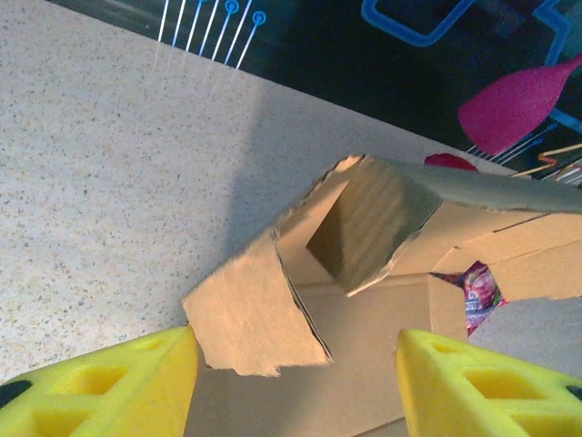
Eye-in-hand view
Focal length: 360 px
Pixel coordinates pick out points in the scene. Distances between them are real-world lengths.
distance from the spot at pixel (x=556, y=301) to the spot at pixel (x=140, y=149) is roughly 75 centimetres
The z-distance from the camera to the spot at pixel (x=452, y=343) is 8 centimetres.
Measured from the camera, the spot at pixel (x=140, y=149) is 39 centimetres away.
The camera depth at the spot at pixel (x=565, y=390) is 6 centimetres.
